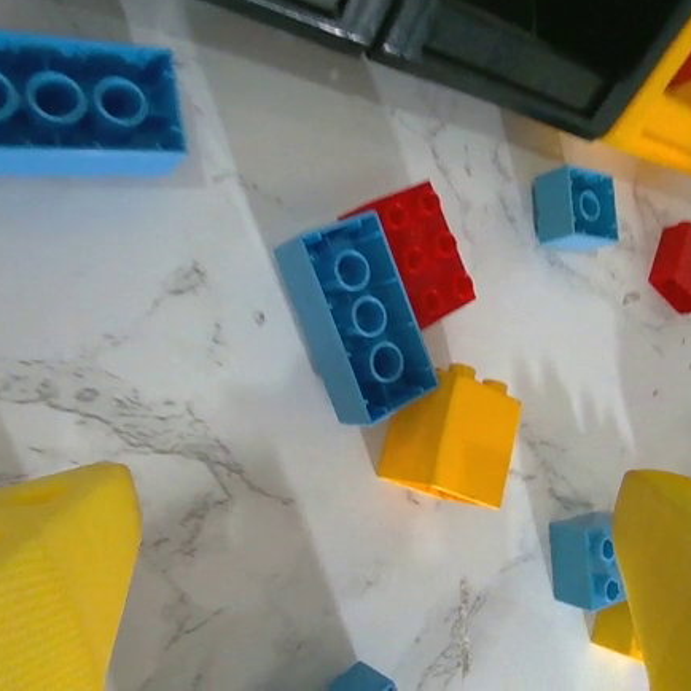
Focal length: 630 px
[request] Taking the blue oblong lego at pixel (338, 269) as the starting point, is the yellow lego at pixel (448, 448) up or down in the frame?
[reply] Down.
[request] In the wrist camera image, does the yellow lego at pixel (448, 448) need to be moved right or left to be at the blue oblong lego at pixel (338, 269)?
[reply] Left.
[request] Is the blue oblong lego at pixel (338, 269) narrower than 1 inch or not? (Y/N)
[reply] N.
